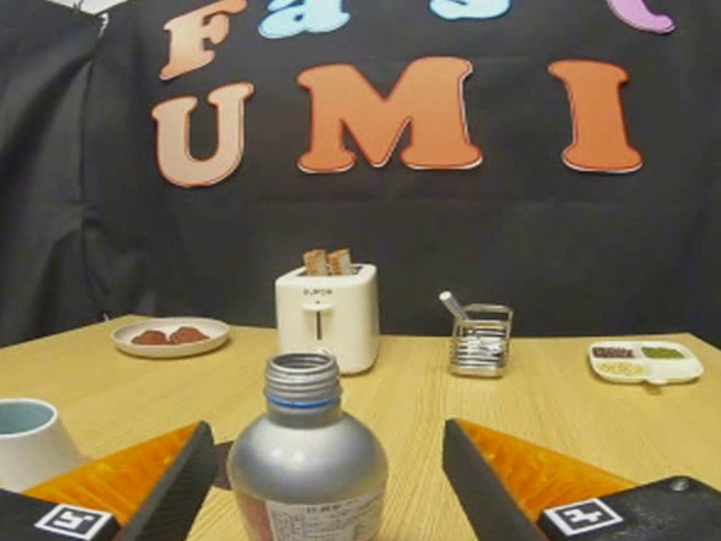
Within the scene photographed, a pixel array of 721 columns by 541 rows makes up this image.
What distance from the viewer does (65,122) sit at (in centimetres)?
97.7

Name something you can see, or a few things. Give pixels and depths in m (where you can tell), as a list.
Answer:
- wire holder (482, 341)
- little divided dish (645, 361): 0.554 m
- wooden table (705, 435)
- toaster (327, 314): 0.621 m
- plate (169, 335)

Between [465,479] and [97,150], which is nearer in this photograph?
[465,479]

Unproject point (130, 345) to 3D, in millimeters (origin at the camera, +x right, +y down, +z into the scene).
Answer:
(-376, 143, 671)

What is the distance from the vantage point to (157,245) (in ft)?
3.68

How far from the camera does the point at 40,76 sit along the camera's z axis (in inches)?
34.51

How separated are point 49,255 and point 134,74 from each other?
632 millimetres

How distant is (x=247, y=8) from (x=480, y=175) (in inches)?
30.03

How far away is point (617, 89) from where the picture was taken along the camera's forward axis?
2.565 ft

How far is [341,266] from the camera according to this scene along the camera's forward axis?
28.17 inches

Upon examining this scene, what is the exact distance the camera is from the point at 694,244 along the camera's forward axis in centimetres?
78.2

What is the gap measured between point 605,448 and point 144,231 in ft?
3.78

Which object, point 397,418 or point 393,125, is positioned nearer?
point 397,418

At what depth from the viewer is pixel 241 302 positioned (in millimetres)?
1071

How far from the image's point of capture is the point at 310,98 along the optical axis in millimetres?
954

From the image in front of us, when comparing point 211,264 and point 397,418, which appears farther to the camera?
point 211,264

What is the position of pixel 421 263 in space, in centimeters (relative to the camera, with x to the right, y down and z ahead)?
(12.9, -1.7, 94.7)

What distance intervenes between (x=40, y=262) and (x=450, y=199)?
38.37 inches
